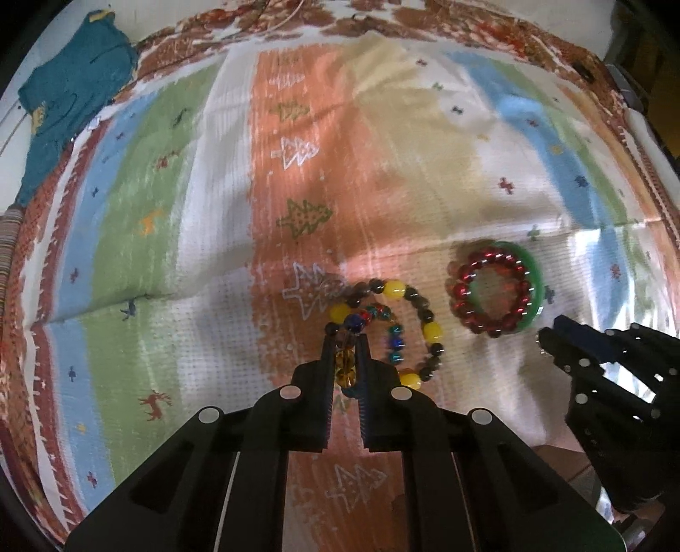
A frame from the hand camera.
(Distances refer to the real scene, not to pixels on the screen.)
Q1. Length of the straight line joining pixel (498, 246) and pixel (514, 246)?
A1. About 1.7 cm

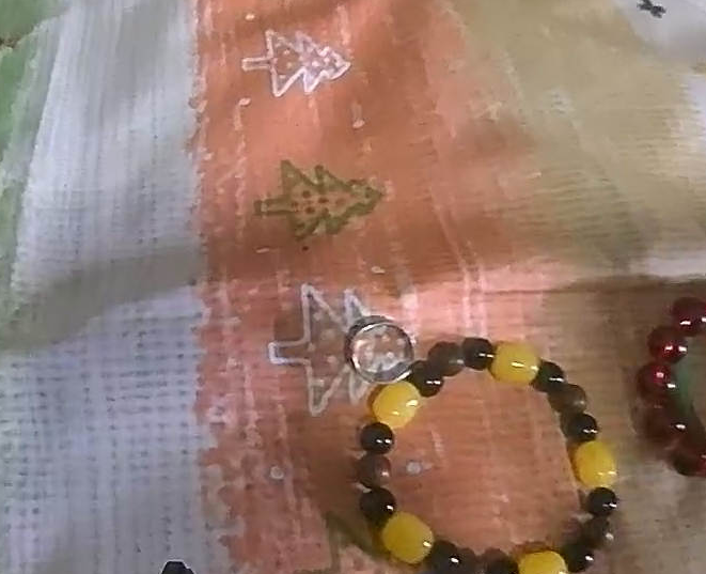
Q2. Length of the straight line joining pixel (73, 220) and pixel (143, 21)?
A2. About 10.9 cm

